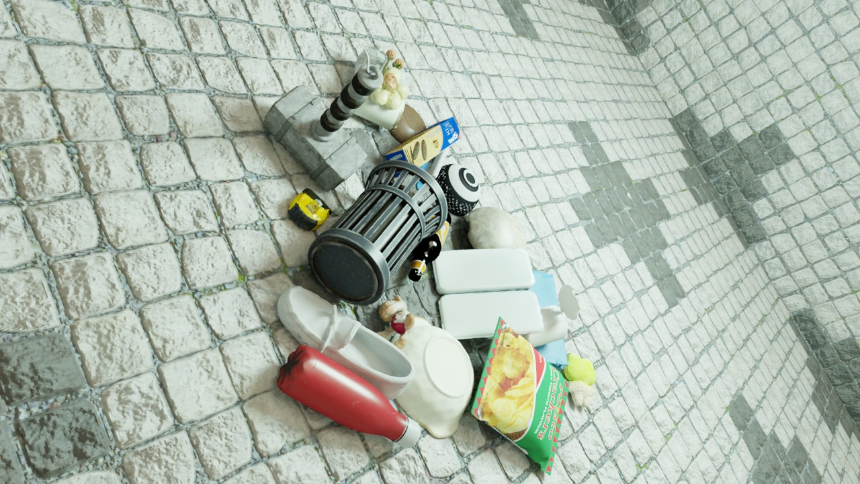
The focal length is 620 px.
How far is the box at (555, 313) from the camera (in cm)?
124.3
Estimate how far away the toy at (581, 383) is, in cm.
135.1
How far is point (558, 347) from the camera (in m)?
1.331
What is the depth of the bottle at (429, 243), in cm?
119.8
